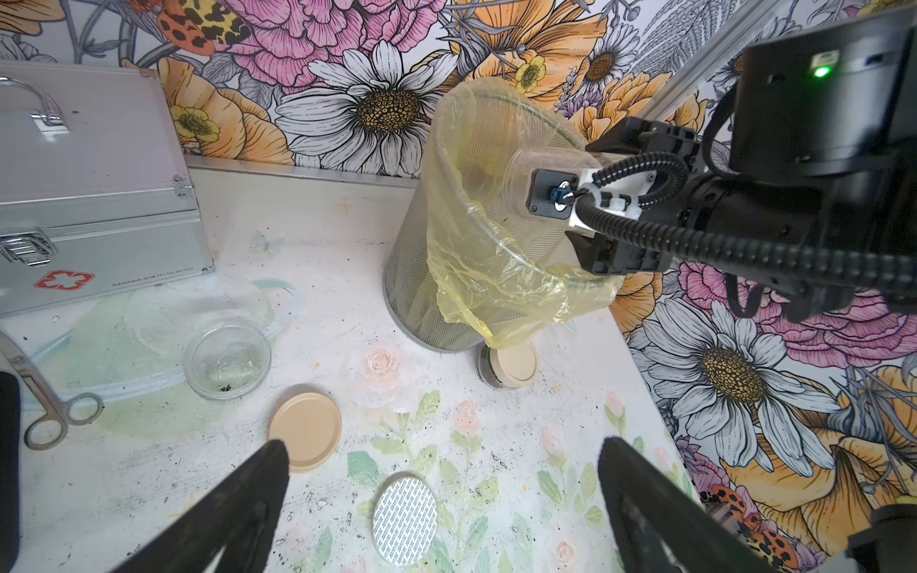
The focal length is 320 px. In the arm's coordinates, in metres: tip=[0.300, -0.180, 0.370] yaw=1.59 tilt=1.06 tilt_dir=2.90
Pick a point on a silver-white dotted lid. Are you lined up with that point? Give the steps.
Silver-white dotted lid: pixel (406, 516)
Going straight down, the gripper lands at: (320, 476)
Gap right in the image ~ 0.104 m
Gap up in the image ~ -0.039 m
Image right, in the arm's axes = (cos(yaw), sin(yaw)) = (cos(1.59), sin(1.59)) = (-0.019, 1.000)
Image up, in the arm's axes = (-sin(yaw), cos(yaw)) = (-1.000, -0.019)
Move = gap right * image right + gap up * image up = 0.104 * (-0.019, 1.000) + (-0.039) * (-1.000, -0.019) = (0.037, 0.105) m
Goal = tip + move = (0.300, -0.180) + (0.037, 0.105) = (0.337, -0.075) m
Length of the move = sqrt(0.037**2 + 0.105**2) = 0.111 m
Lined up (within 0.02 m)? 0.111 >= 0.02, so no
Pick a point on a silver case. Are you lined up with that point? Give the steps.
Silver case: pixel (97, 189)
Going straight down, the gripper lands at: (320, 476)
Gap right in the image ~ -0.234 m
Gap up in the image ~ 0.195 m
Image right, in the arm's axes = (cos(yaw), sin(yaw)) = (cos(1.59), sin(1.59)) = (-0.019, 1.000)
Image up, in the arm's axes = (-sin(yaw), cos(yaw)) = (-1.000, -0.019)
Move = gap right * image right + gap up * image up = -0.234 * (-0.019, 1.000) + 0.195 * (-1.000, -0.019) = (-0.191, -0.238) m
Goal = tip + move = (0.300, -0.180) + (-0.191, -0.238) = (0.109, -0.418) m
Length of the move = sqrt((-0.191)**2 + (-0.238)**2) = 0.305 m
Lined up (within 0.02 m)? 0.305 >= 0.02, so no
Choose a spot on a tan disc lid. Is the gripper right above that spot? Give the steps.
Tan disc lid: pixel (307, 419)
Going straight down, the gripper lands at: (320, 476)
Gap right in the image ~ -0.027 m
Gap up in the image ~ 0.056 m
Image right, in the arm's axes = (cos(yaw), sin(yaw)) = (cos(1.59), sin(1.59)) = (-0.019, 1.000)
Image up, in the arm's axes = (-sin(yaw), cos(yaw)) = (-1.000, -0.019)
Move = gap right * image right + gap up * image up = -0.027 * (-0.019, 1.000) + 0.056 * (-1.000, -0.019) = (-0.055, -0.028) m
Goal = tip + move = (0.300, -0.180) + (-0.055, -0.028) = (0.245, -0.208) m
Length of the move = sqrt((-0.055)**2 + (-0.028)**2) = 0.062 m
Lined up (within 0.02 m)? 0.062 >= 0.02, so no
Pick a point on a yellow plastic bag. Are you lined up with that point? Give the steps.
Yellow plastic bag: pixel (501, 293)
Going straight down, the gripper lands at: (320, 476)
Gap right in the image ~ 0.105 m
Gap up in the image ~ 0.130 m
Image right, in the arm's axes = (cos(yaw), sin(yaw)) = (cos(1.59), sin(1.59)) = (-0.019, 1.000)
Image up, in the arm's axes = (-sin(yaw), cos(yaw)) = (-1.000, -0.019)
Move = gap right * image right + gap up * image up = 0.105 * (-0.019, 1.000) + 0.130 * (-1.000, -0.019) = (-0.132, 0.103) m
Goal = tip + move = (0.300, -0.180) + (-0.132, 0.103) = (0.168, -0.077) m
Length of the move = sqrt((-0.132)**2 + 0.103**2) = 0.167 m
Lined up (within 0.02 m)? 0.167 >= 0.02, so no
